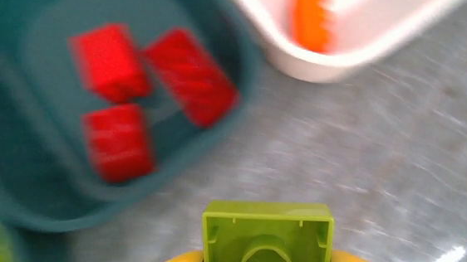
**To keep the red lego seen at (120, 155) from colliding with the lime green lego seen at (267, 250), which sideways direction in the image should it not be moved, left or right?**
Right.

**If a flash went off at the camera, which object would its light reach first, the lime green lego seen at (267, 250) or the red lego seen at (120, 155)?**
The lime green lego.

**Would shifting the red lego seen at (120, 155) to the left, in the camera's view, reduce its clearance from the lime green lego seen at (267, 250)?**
No.

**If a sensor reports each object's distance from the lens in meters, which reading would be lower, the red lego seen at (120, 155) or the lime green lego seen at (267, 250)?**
The lime green lego.

